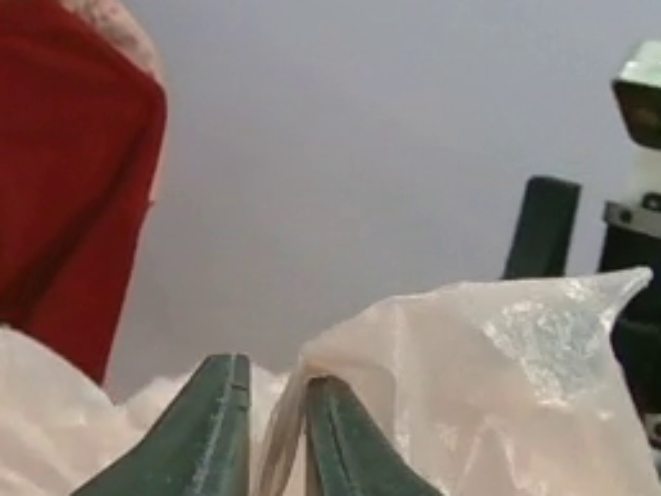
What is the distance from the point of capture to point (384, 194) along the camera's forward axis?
878 mm

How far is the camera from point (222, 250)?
0.91 metres

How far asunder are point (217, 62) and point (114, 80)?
0.463ft

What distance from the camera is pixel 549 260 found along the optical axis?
0.45 meters

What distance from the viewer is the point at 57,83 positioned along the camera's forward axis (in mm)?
722

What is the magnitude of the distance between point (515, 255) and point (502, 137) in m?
0.42

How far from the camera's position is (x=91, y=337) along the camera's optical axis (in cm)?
81.8

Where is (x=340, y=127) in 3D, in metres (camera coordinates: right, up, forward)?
(0.006, 0.094, 0.866)

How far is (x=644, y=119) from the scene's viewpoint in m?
0.43

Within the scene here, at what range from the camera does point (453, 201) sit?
874 mm

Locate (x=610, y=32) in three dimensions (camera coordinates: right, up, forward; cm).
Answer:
(20.4, 15.8, 82.2)

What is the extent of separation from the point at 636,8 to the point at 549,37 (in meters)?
0.07

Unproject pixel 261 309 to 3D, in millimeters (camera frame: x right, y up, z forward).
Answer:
(-59, -51, 921)

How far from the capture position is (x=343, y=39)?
84.5 centimetres

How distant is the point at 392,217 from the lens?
884 millimetres

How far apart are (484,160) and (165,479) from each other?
78.0 cm

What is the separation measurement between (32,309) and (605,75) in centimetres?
45.7
